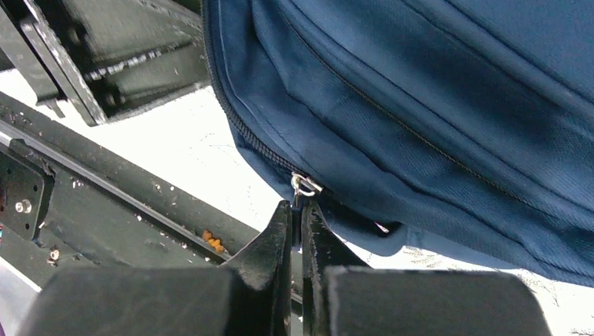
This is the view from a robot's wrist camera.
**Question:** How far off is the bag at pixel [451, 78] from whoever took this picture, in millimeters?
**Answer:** 137

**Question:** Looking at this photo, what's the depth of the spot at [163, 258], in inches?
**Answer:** 10.8

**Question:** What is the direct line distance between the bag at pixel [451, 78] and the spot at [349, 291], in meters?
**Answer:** 0.129

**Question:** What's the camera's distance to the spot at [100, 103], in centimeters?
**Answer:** 15.4

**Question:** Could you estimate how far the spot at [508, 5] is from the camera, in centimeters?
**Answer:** 12.7

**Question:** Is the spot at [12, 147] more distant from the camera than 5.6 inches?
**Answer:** Yep

